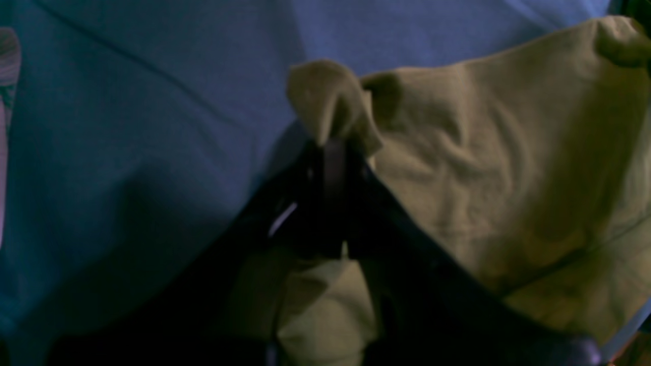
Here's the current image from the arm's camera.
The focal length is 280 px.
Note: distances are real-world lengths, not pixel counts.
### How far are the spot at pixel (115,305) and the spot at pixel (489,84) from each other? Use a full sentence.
In the real scene, the spot at pixel (115,305) and the spot at pixel (489,84) are separated by 253 mm, point to point.

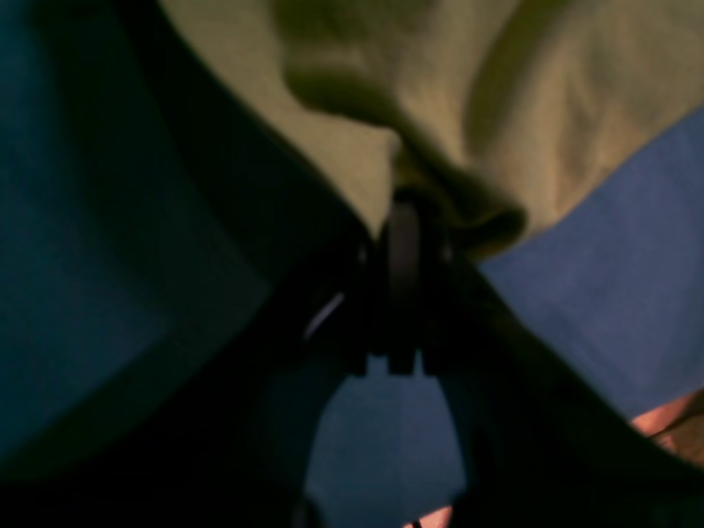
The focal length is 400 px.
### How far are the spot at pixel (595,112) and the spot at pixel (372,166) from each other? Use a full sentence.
In the real scene, the spot at pixel (595,112) and the spot at pixel (372,166) are separated by 74 mm, point to point.

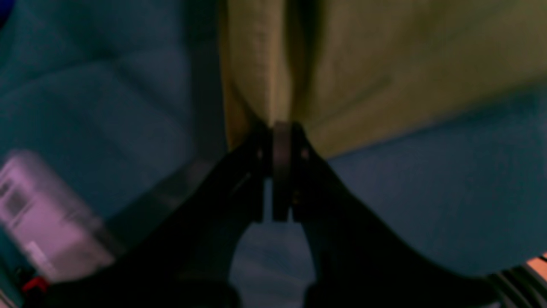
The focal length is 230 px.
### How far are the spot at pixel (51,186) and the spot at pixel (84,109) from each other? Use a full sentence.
In the real scene, the spot at pixel (51,186) and the spot at pixel (84,109) are separated by 50 mm, point to point.

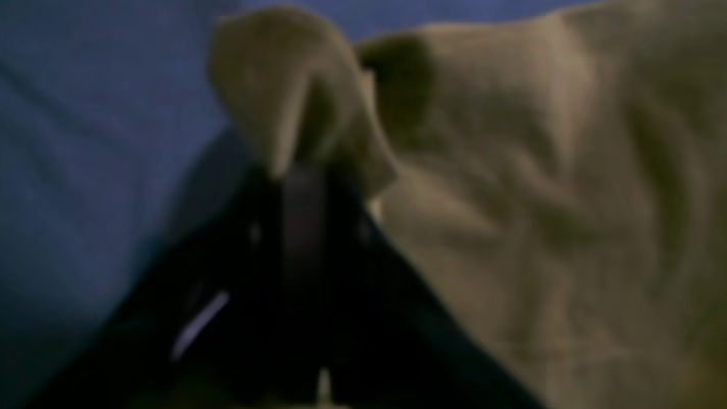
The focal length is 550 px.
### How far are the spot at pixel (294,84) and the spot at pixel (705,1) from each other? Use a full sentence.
In the real scene, the spot at pixel (294,84) and the spot at pixel (705,1) are separated by 179 mm, point to point.

